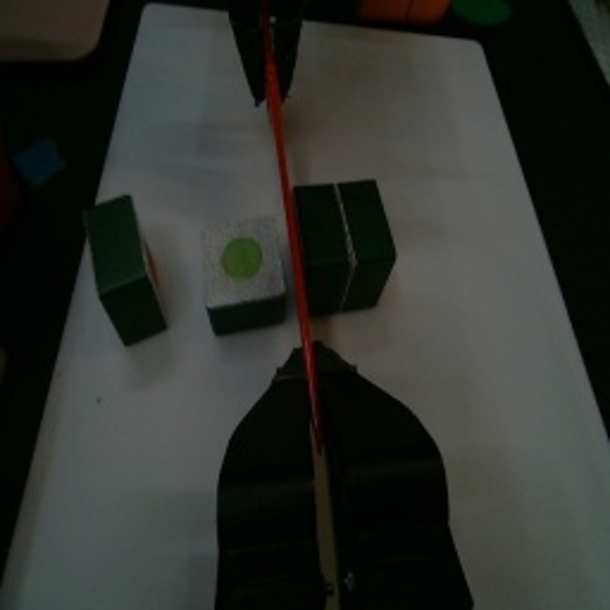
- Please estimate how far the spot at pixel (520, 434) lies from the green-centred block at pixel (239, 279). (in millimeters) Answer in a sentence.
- In the real scene, the spot at pixel (520, 434) and the green-centred block at pixel (239, 279) are separated by 145 millimetres, point to point.
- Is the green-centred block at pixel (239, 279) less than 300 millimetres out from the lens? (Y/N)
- Y
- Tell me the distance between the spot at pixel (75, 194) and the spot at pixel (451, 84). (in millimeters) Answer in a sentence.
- The vector from the spot at pixel (75, 194) to the spot at pixel (451, 84) has a length of 250 millimetres.
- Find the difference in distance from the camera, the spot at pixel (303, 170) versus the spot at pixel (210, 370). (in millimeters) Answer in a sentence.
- Compared with the spot at pixel (210, 370), the spot at pixel (303, 170) is farther from the lens by 48 millimetres.
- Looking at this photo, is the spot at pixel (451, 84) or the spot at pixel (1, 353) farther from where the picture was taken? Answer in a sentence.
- Comparing the spot at pixel (1, 353) and the spot at pixel (451, 84), the more distant object is the spot at pixel (451, 84).
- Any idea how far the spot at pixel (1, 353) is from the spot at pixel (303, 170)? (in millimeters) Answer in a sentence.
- The vector from the spot at pixel (1, 353) to the spot at pixel (303, 170) has a length of 166 millimetres.
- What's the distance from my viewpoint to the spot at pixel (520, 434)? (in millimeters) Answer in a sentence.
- Looking through the camera, the spot at pixel (520, 434) is about 176 millimetres away.
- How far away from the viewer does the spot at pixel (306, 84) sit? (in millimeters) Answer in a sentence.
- Along the camera's viewing axis, the spot at pixel (306, 84) is 246 millimetres out.
